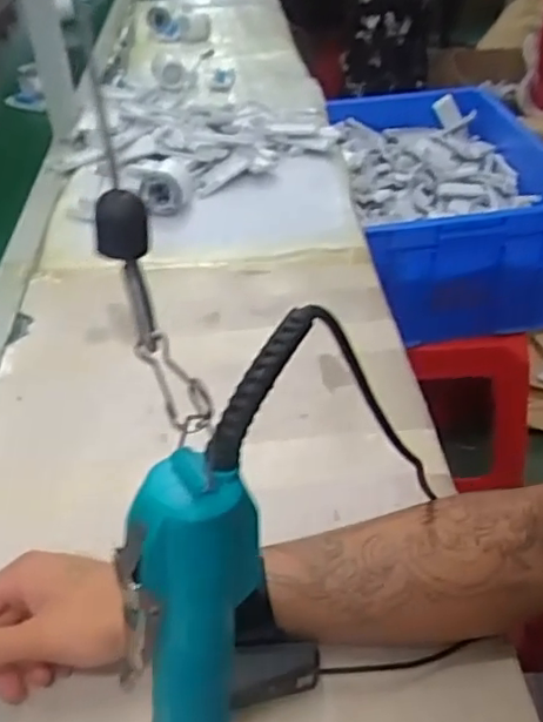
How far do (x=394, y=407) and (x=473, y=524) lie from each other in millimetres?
210

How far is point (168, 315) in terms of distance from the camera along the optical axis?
757 millimetres

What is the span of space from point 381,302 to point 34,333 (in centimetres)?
36.1

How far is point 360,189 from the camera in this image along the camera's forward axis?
4.187 feet

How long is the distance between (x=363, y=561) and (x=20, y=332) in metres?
0.460

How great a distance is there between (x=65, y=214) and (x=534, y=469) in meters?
1.102

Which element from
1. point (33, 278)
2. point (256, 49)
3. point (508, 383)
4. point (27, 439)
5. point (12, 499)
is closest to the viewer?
point (12, 499)

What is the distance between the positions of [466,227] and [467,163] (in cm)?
32.9

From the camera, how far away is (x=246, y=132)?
3.551 feet

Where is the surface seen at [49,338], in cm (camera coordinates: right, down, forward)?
(-22.2, -2.2, 74.2)

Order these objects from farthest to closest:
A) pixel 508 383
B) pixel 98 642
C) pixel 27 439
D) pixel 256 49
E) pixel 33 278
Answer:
pixel 256 49
pixel 508 383
pixel 33 278
pixel 27 439
pixel 98 642

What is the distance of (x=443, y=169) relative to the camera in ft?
4.357

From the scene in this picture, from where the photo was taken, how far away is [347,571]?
1.455 feet

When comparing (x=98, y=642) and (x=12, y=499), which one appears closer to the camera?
(x=98, y=642)

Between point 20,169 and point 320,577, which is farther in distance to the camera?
point 20,169

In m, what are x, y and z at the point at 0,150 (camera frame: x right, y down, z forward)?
(-0.460, -0.357, 1.271)

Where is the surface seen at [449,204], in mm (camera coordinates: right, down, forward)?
(310, -272, 1277)

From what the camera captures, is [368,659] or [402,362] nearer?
[368,659]

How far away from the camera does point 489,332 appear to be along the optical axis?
3.874 ft

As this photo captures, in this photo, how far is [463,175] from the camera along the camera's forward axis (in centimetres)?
130.3

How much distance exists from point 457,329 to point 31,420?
0.728m

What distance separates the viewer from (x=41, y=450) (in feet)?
2.090

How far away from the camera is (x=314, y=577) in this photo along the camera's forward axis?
44.4 cm
